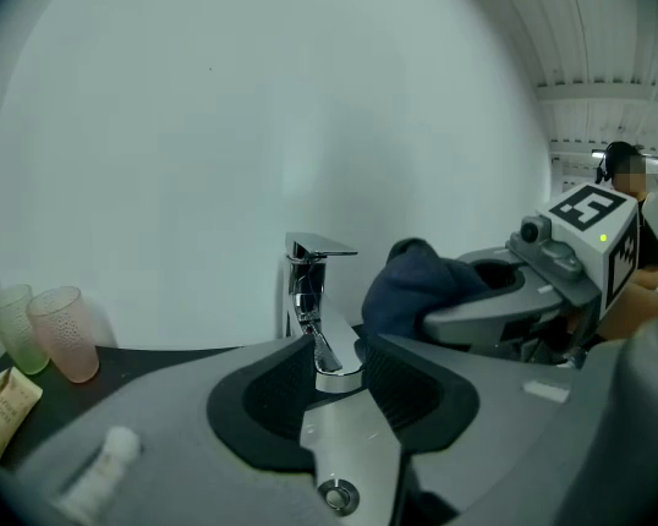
is the surface at x=478, y=341 more distant from the lens than the surface at x=414, y=115
Write 1 for yes and 0 for no.
Answer: 0
Looking at this photo, what's the depth of the surface at x=333, y=154?
Answer: Around 24.1 cm.
Are the camera and the surface at x=421, y=217 separated by more than 20 cm? Write 1 for yes and 0 for no.
Answer: 1
Which one is less deep in the scene, the surface at x=305, y=231 or the surface at x=456, y=104?
Answer: The surface at x=305, y=231.
Distance from the surface at x=305, y=231 to the surface at x=478, y=341?
Answer: Around 22.6 cm.
